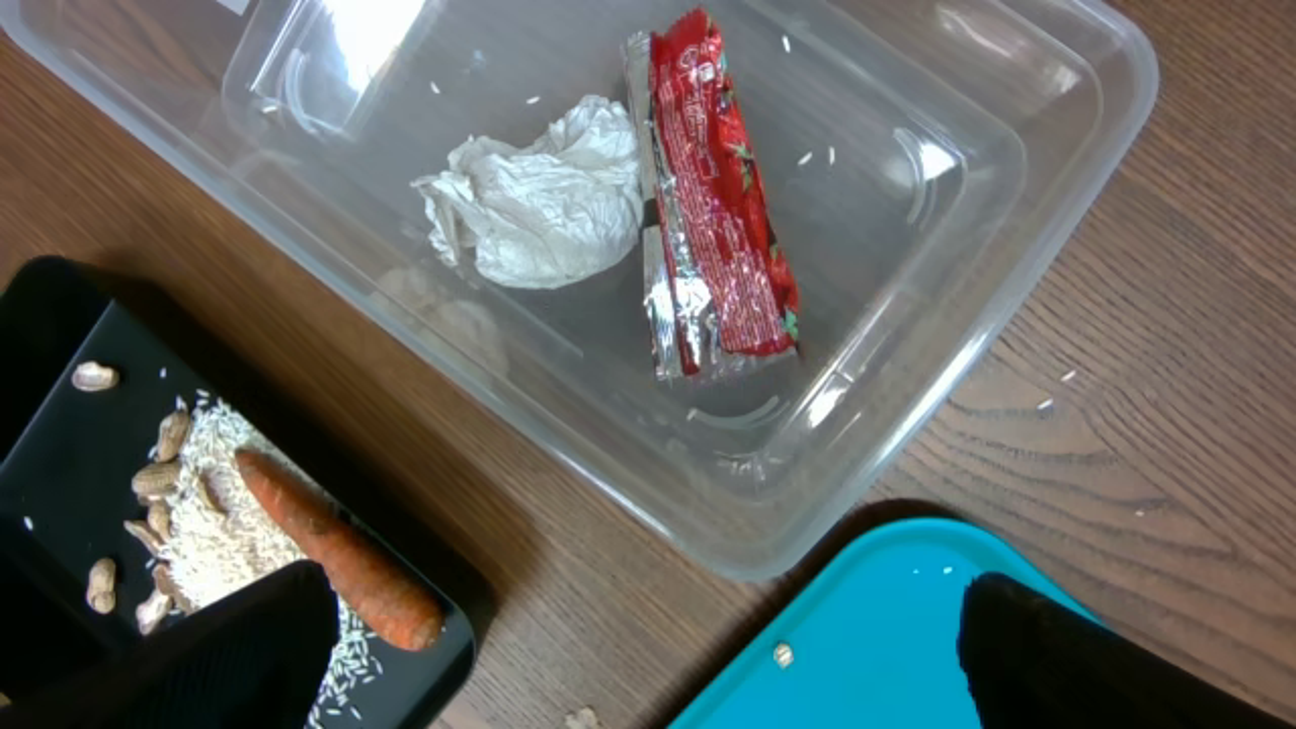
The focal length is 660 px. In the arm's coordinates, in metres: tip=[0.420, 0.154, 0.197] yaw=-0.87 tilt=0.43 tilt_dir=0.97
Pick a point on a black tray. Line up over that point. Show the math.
Black tray: pixel (77, 436)
Going straight down, the gripper lands at: (699, 425)
Error right in the image: about -0.317 m
Error up in the image: about -0.015 m
Image right, in the arm's axes = (cos(yaw), sin(yaw)) = (cos(-0.87), sin(-0.87)) = (0.645, -0.764)
Image up, in the arm's axes = (-sin(yaw), cos(yaw)) = (0.764, 0.645)
Move = error right * image right + error up * image up = -0.317 * (0.645, -0.764) + (-0.015) * (0.764, 0.645) = (-0.216, 0.233) m
Target = tip + move = (0.420, 0.154) + (-0.216, 0.233) = (0.204, 0.387) m
Distance to move = sqrt((-0.216)^2 + 0.233^2) = 0.318 m
Lined up already (within 0.02 m)? 0.318 >= 0.02, so no
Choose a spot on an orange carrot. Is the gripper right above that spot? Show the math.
Orange carrot: pixel (393, 604)
Going straight down, the gripper lands at: (699, 425)
Error right in the image: about -0.132 m
Error up in the image: about -0.081 m
Image right, in the arm's axes = (cos(yaw), sin(yaw)) = (cos(-0.87), sin(-0.87)) = (0.645, -0.764)
Image up, in the arm's axes = (-sin(yaw), cos(yaw)) = (0.764, 0.645)
Move = error right * image right + error up * image up = -0.132 * (0.645, -0.764) + (-0.081) * (0.764, 0.645) = (-0.147, 0.049) m
Target = tip + move = (0.420, 0.154) + (-0.147, 0.049) = (0.273, 0.203) m
Distance to move = sqrt((-0.147)^2 + 0.049^2) = 0.155 m
Lined up (within 0.02 m)? 0.155 >= 0.02, so no
